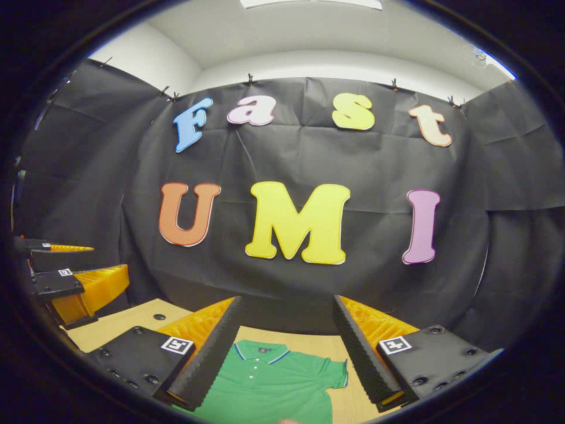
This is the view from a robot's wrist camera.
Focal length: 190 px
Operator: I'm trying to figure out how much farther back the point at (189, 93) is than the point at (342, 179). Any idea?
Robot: About 11.8 in.
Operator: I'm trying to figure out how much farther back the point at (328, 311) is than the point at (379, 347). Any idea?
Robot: About 20.6 in.
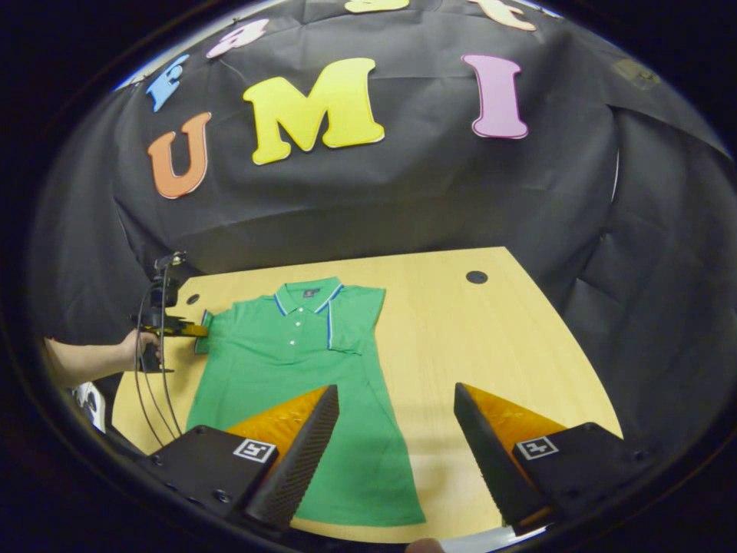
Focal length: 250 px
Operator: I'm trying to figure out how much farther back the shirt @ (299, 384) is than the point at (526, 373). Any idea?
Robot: About 2.6 in.
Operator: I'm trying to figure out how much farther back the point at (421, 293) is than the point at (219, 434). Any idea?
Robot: About 18.6 in.
